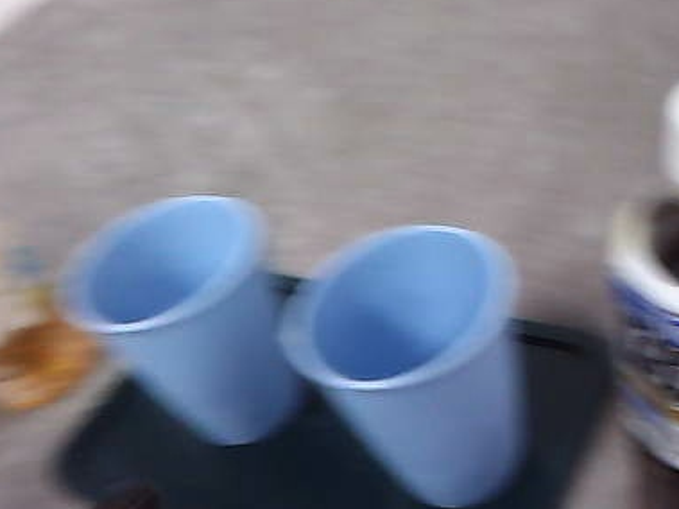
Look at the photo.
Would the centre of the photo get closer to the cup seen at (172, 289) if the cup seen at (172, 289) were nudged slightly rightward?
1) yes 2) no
1) yes
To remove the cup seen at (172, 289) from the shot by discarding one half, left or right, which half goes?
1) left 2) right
1) left
